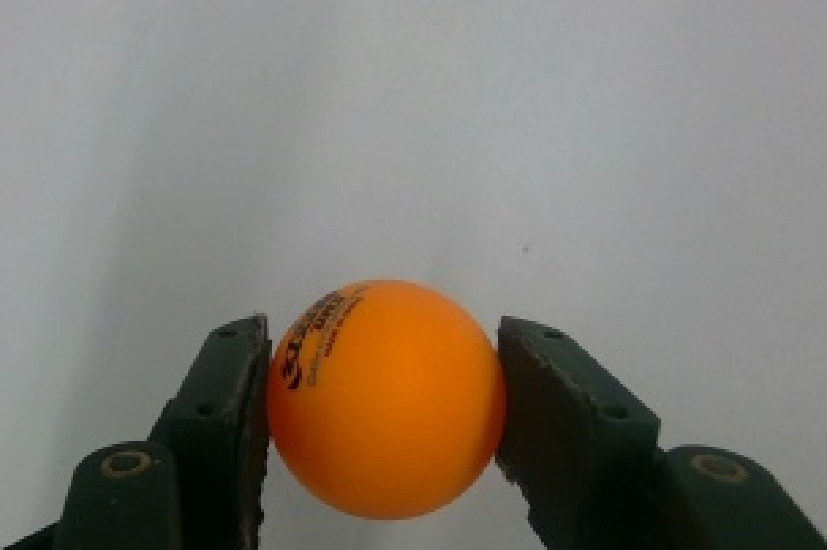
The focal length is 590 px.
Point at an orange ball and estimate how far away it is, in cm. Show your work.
Location: (384, 379)
Edges: (301, 315), (469, 483)
Size in pixels = √((469 - 301)² + (483 - 315)²) = 238 px
Actual size ≈ 3.3 cm
Depth = focal length × actual size / size in pixels = 590 × 3.3 / 238 = 8.2 cm
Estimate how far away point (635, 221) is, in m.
0.16
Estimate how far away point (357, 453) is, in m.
0.07
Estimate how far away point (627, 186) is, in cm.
16.3
